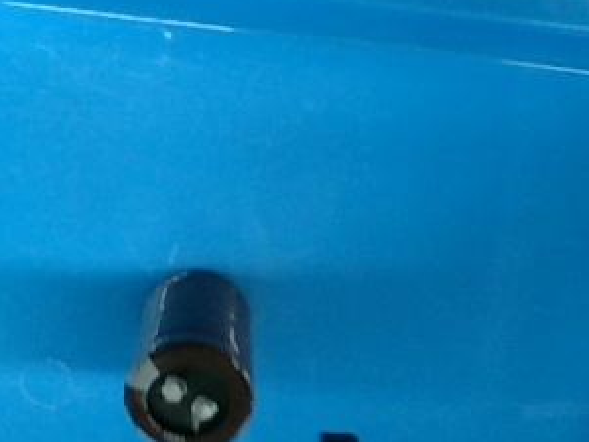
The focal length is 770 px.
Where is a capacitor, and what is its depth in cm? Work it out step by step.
Location: (192, 362)
Edges: (138, 361), (251, 361)
Size in the image = 251 - 138 = 113 px
Physical size ≈ 2.6 cm
Distance from the camera = focal length * physical size / size in the image = 770 * 2.6 / 113 = 17.7 cm
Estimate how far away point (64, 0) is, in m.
0.19
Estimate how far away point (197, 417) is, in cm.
17.5
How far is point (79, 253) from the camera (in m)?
0.21
